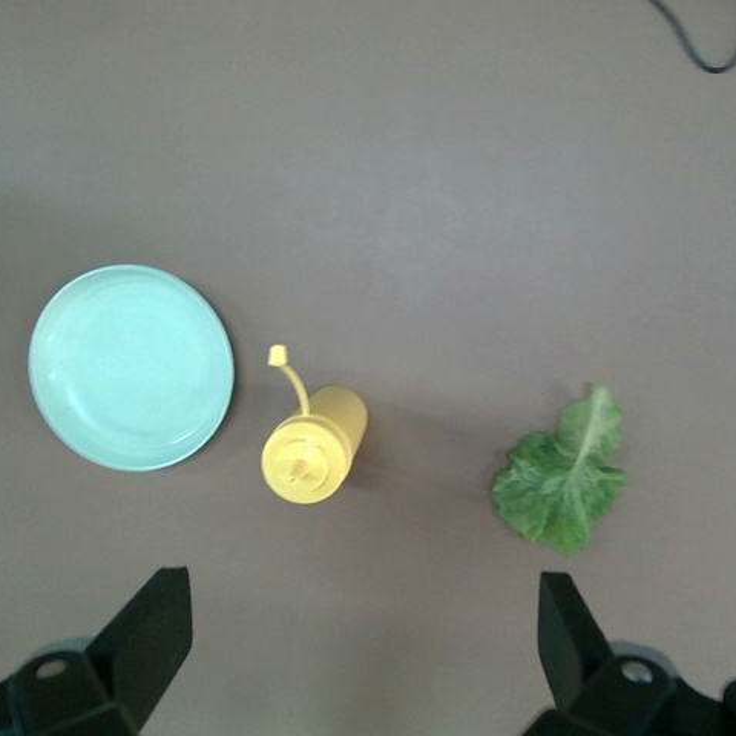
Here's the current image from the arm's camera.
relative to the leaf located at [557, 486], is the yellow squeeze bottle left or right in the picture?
left

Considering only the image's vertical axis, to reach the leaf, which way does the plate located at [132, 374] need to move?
down

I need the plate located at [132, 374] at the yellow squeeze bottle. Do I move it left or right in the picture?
right

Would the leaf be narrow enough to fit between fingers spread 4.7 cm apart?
no

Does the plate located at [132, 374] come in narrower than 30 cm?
yes

